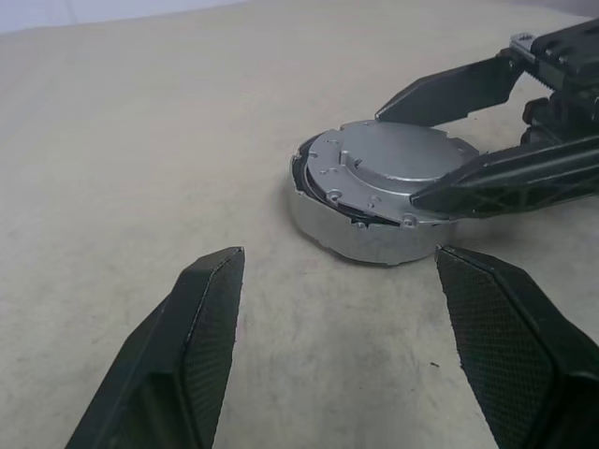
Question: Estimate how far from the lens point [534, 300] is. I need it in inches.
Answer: It's roughly 2.7 inches from the lens.

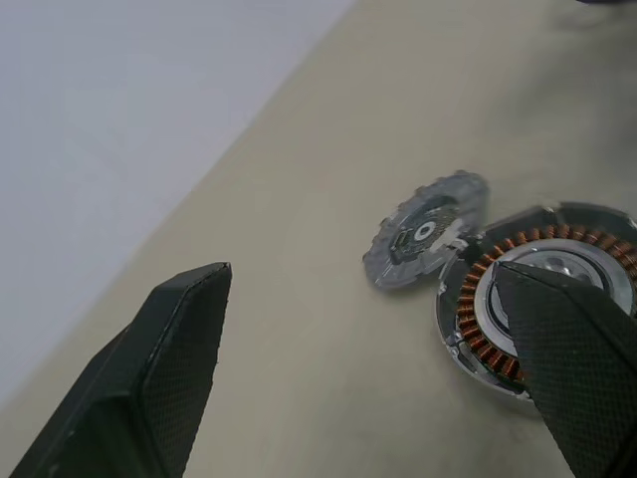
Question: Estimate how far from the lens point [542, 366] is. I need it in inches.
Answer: It's roughly 3.2 inches from the lens.

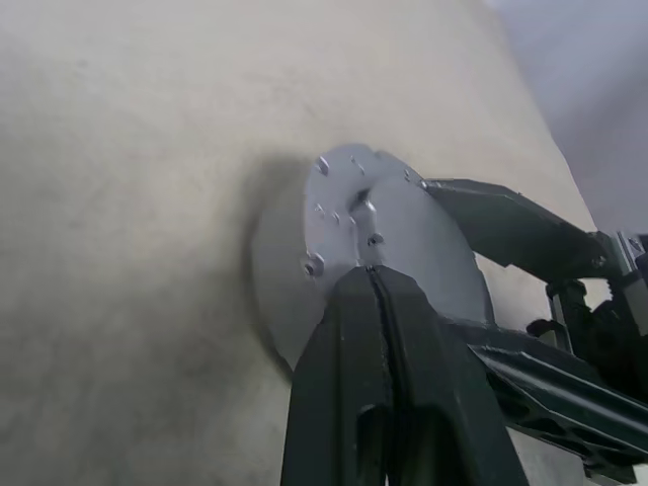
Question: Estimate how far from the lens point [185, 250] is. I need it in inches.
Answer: It's roughly 4.6 inches from the lens.

